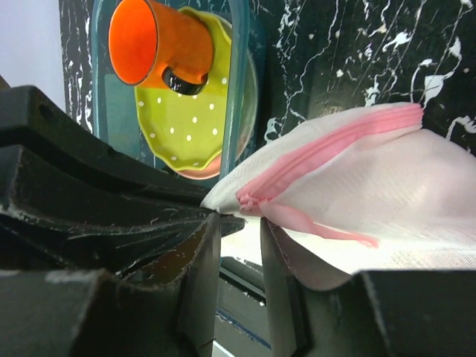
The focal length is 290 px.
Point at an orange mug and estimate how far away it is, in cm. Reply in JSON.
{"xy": [161, 47], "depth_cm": 27.7}
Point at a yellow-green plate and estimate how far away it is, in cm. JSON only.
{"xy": [182, 126], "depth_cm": 39.4}
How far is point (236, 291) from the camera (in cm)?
42.3
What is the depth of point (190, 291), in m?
0.070
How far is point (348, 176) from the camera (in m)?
0.172
